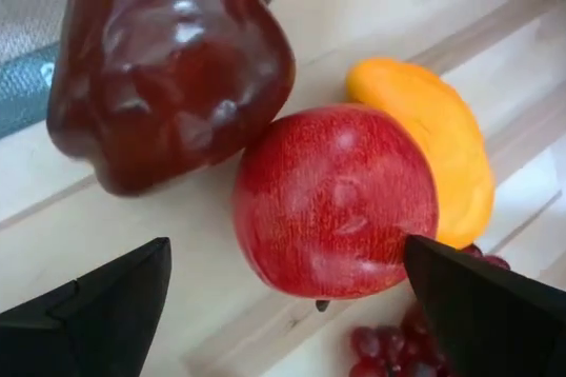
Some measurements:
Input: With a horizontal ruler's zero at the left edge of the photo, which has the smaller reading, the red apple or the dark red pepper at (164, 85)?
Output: the dark red pepper
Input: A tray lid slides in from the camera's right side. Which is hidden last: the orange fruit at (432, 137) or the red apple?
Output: the red apple
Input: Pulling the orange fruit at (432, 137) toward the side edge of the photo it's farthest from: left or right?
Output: left
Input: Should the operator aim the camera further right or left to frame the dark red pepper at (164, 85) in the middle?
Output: left
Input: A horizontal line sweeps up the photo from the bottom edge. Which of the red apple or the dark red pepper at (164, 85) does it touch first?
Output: the red apple
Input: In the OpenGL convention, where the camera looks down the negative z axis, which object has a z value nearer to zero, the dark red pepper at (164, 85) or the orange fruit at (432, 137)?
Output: the dark red pepper
